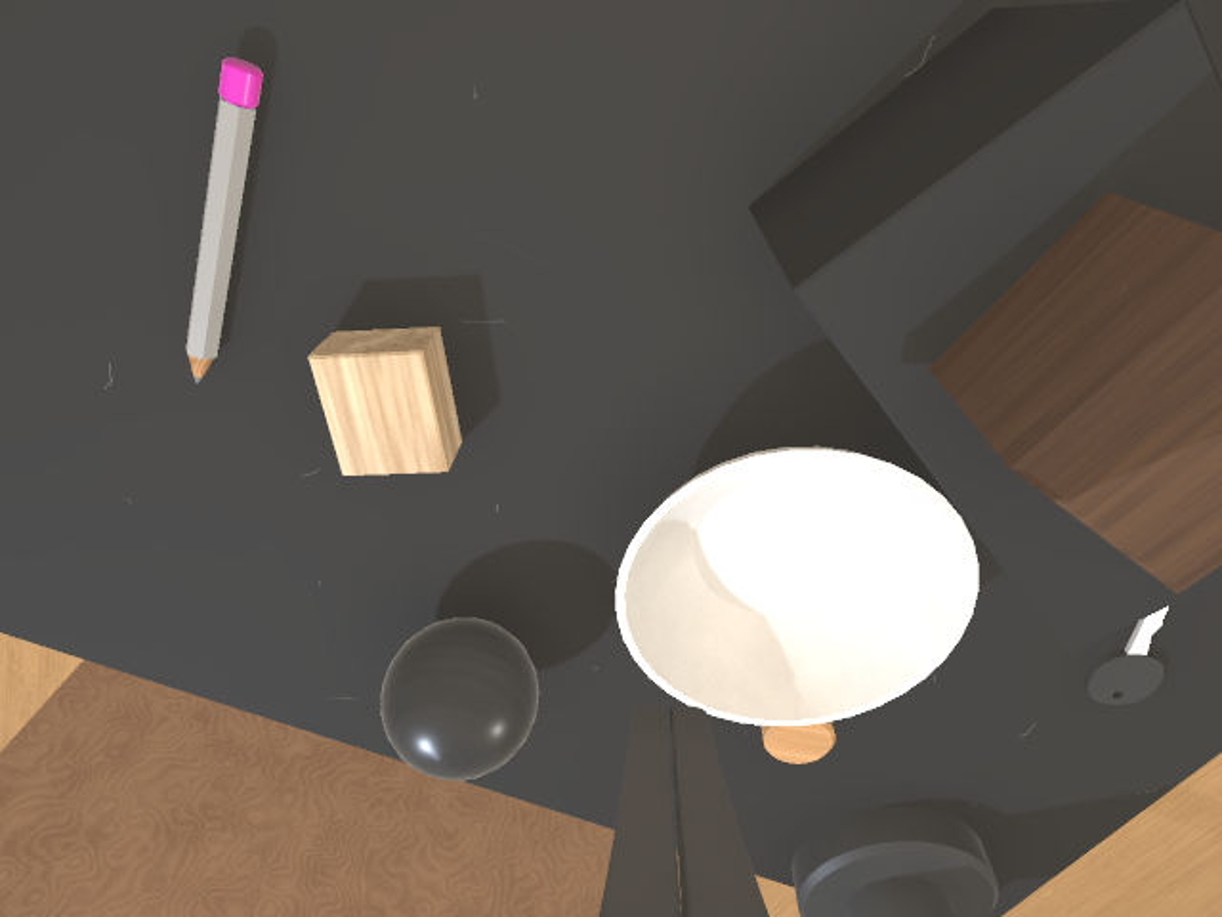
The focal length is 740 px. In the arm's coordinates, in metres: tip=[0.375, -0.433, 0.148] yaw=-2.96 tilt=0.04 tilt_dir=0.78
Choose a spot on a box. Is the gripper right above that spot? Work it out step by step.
Box: at (978, 220)
Going straight down, the gripper lands at: (660, 397)
Offset right in the image ≈ 0.053 m
Offset up in the image ≈ 0.074 m
Image right, in the arm's axes = (cos(yaw), sin(yaw)) = (cos(-2.96), sin(-2.96)) = (-0.984, -0.181)
Image up, in the arm's axes = (-sin(yaw), cos(yaw)) = (0.181, -0.984)
Move = offset right · image right + offset up · image up = 0.053 · (-0.984, -0.181) + 0.074 · (0.181, -0.984) = (-0.039, -0.082) m
Target = tip + move = (0.375, -0.433) + (-0.039, -0.082) = (0.336, -0.515) m
Distance to move = √((-0.039)² + (-0.082)²) = 0.091 m
Lined up (within 0.02 m)? 0.091 ≥ 0.02, so no
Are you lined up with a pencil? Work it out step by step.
Pencil: at (222, 209)
Going straight down, the gripper lands at: (660, 397)
Offset right in the image ≈ -0.125 m
Offset up in the image ≈ 0.057 m
Image right, in the arm's axes = (cos(yaw), sin(yaw)) = (cos(-2.96), sin(-2.96)) = (-0.984, -0.181)
Image up, in the arm's axes = (-sin(yaw), cos(yaw)) = (0.181, -0.984)
Move = offset right · image right + offset up · image up = -0.125 · (-0.984, -0.181) + 0.057 · (0.181, -0.984) = (0.133, -0.033) m
Target = tip + move = (0.375, -0.433) + (0.133, -0.033) = (0.508, -0.466) m
Distance to move = √(0.133² + (-0.033)²) = 0.137 m
Lined up (within 0.02 m)? 0.137 ≥ 0.02, so no
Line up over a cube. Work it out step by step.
Cube: at (1112, 383)
Going straight down, the gripper lands at: (660, 397)
Offset right in the image ≈ 0.061 m
Offset up in the image ≈ 0.060 m
Image right, in the arm's axes = (cos(yaw), sin(yaw)) = (cos(-2.96), sin(-2.96)) = (-0.984, -0.181)
Image up, in the arm's axes = (-sin(yaw), cos(yaw)) = (0.181, -0.984)
Move = offset right · image right + offset up · image up = 0.061 · (-0.984, -0.181) + 0.060 · (0.181, -0.984) = (-0.049, -0.070) m
Target = tip + move = (0.375, -0.433) + (-0.049, -0.070) = (0.326, -0.503) m
Distance to move = √((-0.049)² + (-0.070)²) = 0.085 m
Lined up to begin with (within 0.02 m)? 0.085 ≥ 0.02, so no
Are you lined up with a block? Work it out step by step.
Block: at (388, 400)
Going straight down, the gripper lands at: (660, 397)
Offset right in the image ≈ -0.081 m
Offset up in the image ≈ 0.006 m
Image right, in the arm's axes = (cos(yaw), sin(yaw)) = (cos(-2.96), sin(-2.96)) = (-0.984, -0.181)
Image up, in the arm's axes = (-sin(yaw), cos(yaw)) = (0.181, -0.984)
Move = offset right · image right + offset up · image up = -0.081 · (-0.984, -0.181) + 0.006 · (0.181, -0.984) = (0.081, 0.009) m
Target = tip + move = (0.375, -0.433) + (0.081, 0.009) = (0.456, -0.424) m
Distance to move = √(0.081² + 0.009²) = 0.081 m
Lined up (within 0.02 m)? 0.081 ≥ 0.02, so no
